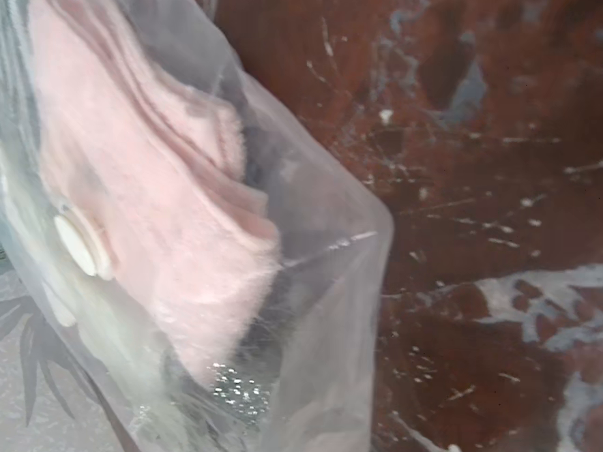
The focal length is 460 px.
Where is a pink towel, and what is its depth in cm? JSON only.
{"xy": [140, 149], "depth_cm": 20.6}
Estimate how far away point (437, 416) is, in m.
0.177
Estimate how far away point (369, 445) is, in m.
0.219
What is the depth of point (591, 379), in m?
0.126
